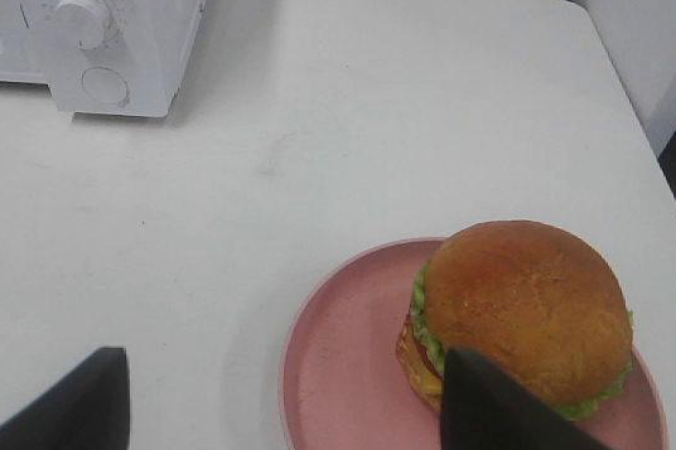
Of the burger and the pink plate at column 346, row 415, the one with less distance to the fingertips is the burger.
